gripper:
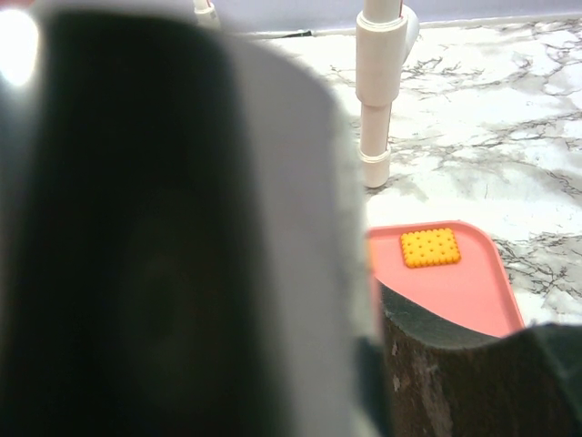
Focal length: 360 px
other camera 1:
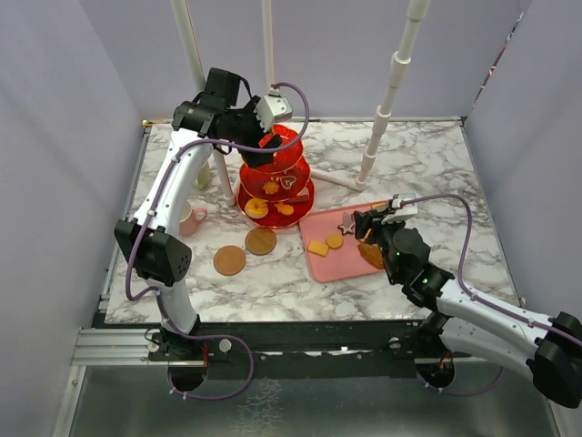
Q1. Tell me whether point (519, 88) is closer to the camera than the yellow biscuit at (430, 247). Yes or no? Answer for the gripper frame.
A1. No

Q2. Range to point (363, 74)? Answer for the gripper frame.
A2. 10.2 inches

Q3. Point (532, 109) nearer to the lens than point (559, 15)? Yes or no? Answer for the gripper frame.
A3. Yes

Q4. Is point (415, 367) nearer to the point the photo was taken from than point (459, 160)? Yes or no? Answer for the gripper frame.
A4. Yes

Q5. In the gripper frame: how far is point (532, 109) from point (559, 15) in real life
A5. 7.9 inches

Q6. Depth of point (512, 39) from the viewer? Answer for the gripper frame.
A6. 18.5 inches

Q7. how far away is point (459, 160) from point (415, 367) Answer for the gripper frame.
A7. 13.8 inches

